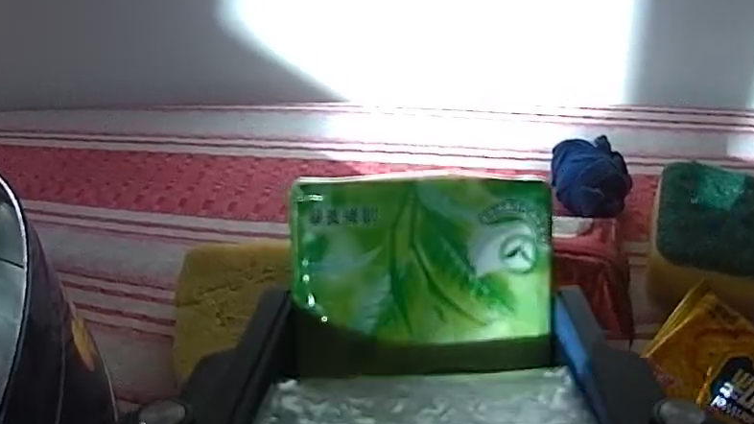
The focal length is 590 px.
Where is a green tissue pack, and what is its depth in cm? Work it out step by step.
Position in the image: (420, 267)
Edges: (290, 279), (551, 271)
Size in the image = √((551 − 290)² + (279 − 271)²) = 261 px
Actual size ≈ 5.2 cm
Distance = focal length × actual size / size in the image = 590 × 5.2 / 261 = 11.8 cm
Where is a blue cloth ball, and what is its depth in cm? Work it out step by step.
Position in the image: (590, 176)
Edges: (550, 177), (631, 177)
Size in the image = 631 − 550 = 81 px
Actual size ≈ 3.8 cm
Distance = focal length × actual size / size in the image = 590 × 3.8 / 81 = 27.7 cm
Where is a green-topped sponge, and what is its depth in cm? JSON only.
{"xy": [718, 238], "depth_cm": 21.1}
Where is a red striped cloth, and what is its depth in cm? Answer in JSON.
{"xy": [152, 190], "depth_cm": 28.9}
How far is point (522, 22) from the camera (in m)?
0.340
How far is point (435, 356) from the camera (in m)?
0.108
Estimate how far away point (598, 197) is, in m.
0.246
